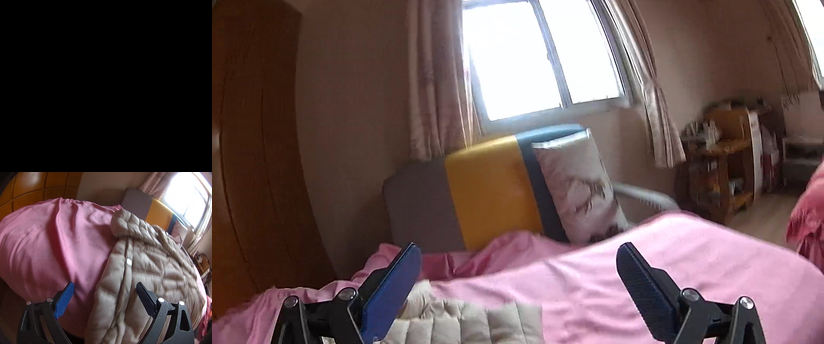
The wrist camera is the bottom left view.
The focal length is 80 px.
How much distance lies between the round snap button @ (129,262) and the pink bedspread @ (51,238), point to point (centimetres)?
18.3 cm

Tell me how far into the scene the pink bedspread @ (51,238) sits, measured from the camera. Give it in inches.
6.5 in

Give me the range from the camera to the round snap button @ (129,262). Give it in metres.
0.146 m

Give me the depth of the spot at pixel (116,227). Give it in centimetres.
22.0 cm

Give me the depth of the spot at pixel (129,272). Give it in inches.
5.1 in

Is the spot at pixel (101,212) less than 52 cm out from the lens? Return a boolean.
true

